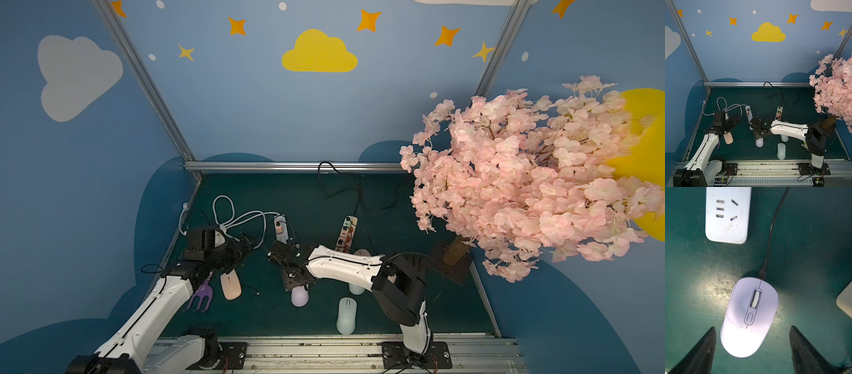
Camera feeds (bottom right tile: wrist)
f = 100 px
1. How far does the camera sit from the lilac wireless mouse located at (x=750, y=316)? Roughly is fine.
4 inches.
